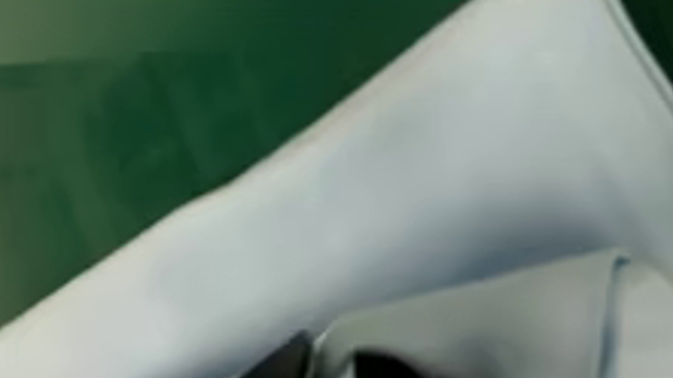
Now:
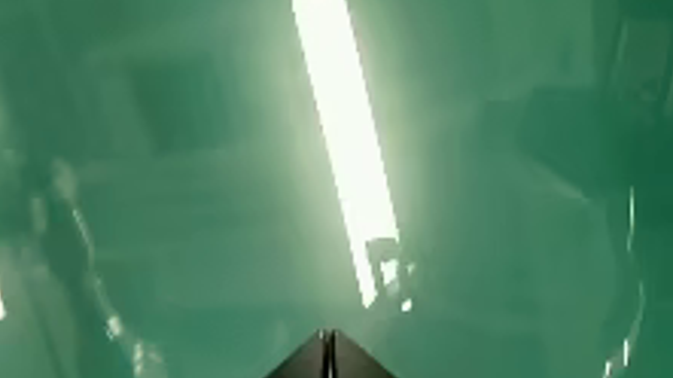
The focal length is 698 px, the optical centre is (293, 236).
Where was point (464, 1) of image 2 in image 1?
out of view
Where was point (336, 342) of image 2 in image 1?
on the gripper
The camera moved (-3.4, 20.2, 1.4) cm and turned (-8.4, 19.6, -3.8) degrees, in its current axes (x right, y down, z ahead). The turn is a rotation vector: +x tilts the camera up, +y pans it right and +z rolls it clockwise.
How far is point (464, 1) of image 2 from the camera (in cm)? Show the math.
Match in image 1: out of view, so can't triangulate
Depth ~ 25.0 cm
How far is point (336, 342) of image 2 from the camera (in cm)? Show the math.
Match in image 1: it moves with the camera, so can't triangulate
Depth ~ 15.4 cm
